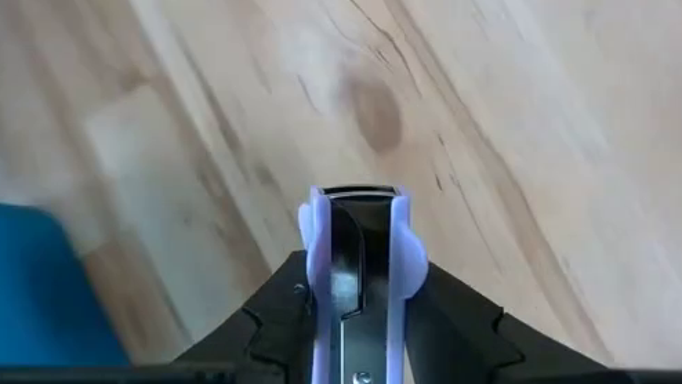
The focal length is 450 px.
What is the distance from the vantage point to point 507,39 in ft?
0.552

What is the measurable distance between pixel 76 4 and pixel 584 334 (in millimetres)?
242

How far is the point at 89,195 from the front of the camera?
0.185 metres

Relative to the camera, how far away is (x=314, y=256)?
0.293 ft

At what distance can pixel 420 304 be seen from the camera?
0.287 ft

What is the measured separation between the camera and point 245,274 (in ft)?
0.586

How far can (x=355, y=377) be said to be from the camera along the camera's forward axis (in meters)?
0.095

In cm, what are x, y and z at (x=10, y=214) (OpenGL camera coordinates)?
(-12.4, -0.9, -16.1)

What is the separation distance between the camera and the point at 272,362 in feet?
0.195

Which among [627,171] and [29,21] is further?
[29,21]

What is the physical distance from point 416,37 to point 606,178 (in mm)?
86

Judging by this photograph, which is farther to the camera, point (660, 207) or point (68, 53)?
point (68, 53)

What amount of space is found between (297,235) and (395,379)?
89 mm

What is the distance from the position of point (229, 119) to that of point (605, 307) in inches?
6.26

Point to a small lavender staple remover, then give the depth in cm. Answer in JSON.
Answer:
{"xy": [355, 297], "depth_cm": 9.2}

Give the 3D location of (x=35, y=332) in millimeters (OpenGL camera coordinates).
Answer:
(-102, -47, -142)

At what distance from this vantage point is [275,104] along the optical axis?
17.7 cm
